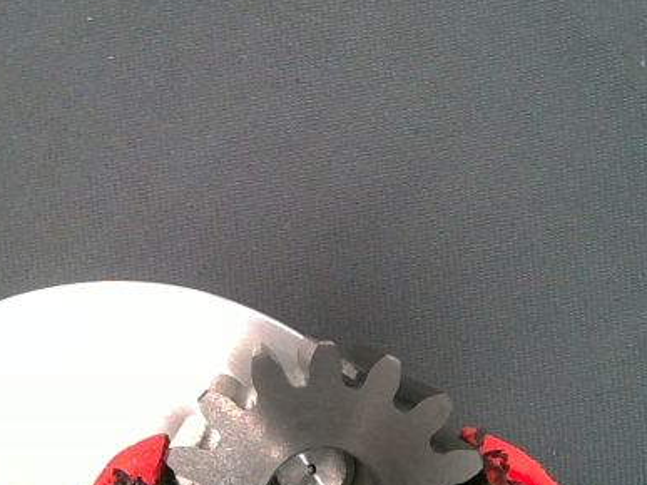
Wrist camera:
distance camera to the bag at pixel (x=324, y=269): not in view
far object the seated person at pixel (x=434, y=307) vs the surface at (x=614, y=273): not in frame
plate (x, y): (x=34, y=378)
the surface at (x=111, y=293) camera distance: 0.121 m
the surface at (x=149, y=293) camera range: 0.122 m
